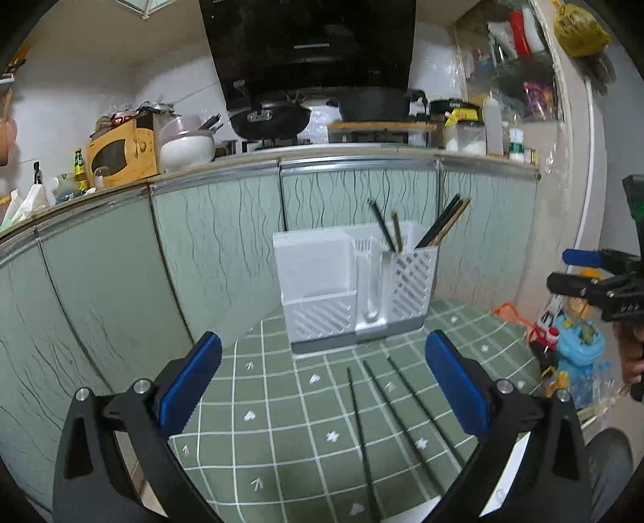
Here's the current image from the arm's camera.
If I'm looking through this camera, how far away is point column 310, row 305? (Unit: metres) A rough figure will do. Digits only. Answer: 0.34
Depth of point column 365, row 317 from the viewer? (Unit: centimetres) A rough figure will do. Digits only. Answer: 37
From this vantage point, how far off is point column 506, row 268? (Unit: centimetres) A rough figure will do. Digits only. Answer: 72
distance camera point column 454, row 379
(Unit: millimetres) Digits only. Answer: 77
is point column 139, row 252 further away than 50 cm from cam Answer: yes
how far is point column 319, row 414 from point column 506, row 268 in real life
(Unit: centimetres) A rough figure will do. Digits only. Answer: 83
